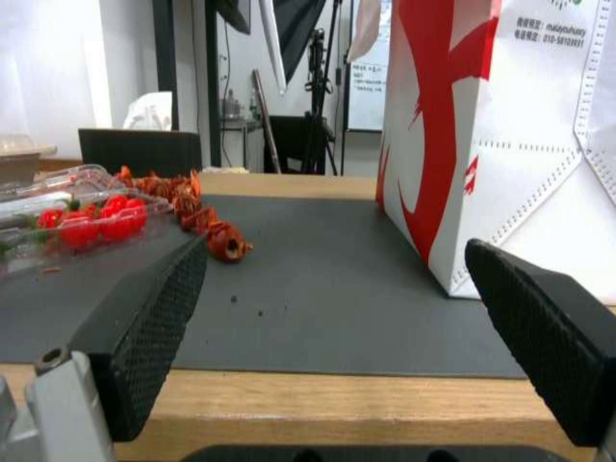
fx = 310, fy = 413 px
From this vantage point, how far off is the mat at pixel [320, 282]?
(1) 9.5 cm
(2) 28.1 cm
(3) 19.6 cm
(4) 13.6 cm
2
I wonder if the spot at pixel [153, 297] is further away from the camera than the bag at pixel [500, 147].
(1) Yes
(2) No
2
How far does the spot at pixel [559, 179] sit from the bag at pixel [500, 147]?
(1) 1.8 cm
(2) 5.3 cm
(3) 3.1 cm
2
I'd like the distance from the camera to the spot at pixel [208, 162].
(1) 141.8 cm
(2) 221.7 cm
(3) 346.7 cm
1
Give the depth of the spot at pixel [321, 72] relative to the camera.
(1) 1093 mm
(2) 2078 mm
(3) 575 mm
2
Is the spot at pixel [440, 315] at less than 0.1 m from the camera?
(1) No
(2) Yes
1
